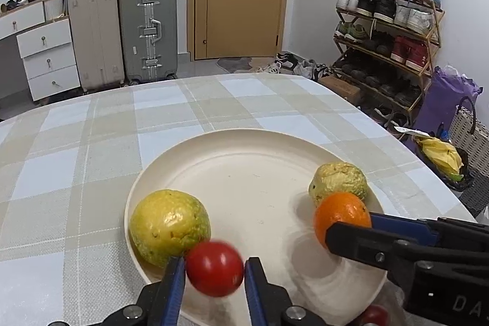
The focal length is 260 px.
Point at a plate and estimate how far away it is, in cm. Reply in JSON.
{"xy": [249, 178], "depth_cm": 22.4}
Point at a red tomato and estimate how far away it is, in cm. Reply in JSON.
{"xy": [215, 267], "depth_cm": 11.2}
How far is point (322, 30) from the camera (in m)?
1.678
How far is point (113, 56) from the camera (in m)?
1.303
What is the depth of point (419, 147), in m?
0.617
